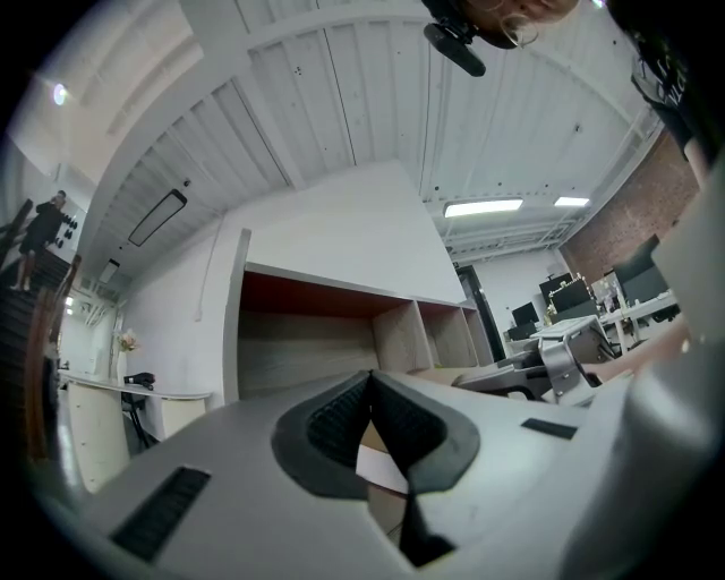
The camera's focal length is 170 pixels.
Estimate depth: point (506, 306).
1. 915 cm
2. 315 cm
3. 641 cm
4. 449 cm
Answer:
2. 315 cm
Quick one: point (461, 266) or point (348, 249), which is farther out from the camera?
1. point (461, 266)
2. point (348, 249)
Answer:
1. point (461, 266)
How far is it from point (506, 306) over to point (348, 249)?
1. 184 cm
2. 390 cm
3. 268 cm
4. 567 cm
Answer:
2. 390 cm
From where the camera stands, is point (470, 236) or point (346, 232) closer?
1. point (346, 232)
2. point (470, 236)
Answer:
1. point (346, 232)
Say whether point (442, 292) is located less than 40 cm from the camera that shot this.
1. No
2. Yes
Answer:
1. No
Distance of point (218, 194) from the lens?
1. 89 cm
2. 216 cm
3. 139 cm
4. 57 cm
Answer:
3. 139 cm
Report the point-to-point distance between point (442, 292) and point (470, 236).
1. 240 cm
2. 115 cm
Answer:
1. 240 cm
